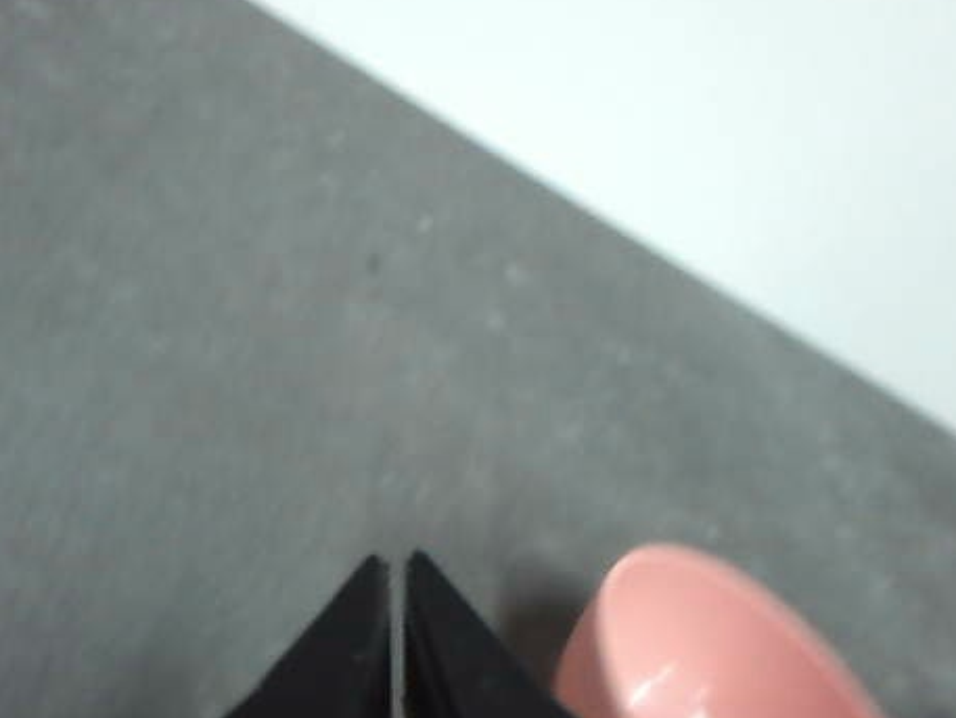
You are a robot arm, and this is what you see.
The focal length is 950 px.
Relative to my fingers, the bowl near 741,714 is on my right.
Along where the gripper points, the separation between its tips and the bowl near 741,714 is sixteen centimetres.
